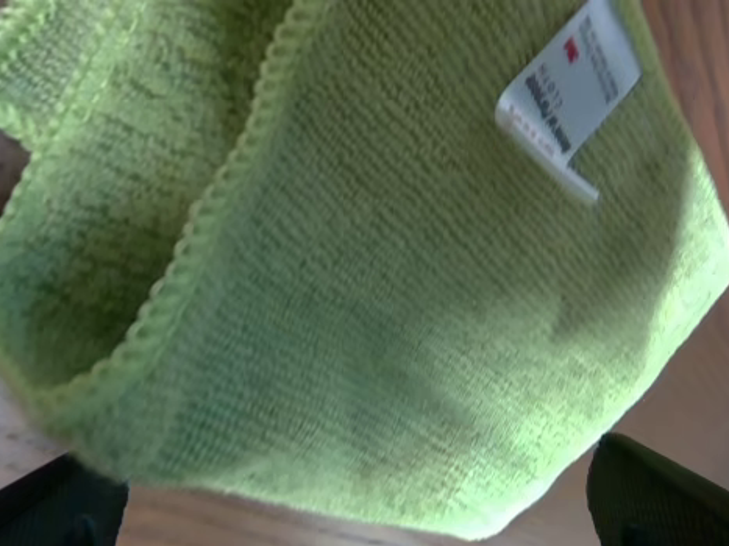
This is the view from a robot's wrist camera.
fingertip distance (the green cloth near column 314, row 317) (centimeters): 3.1
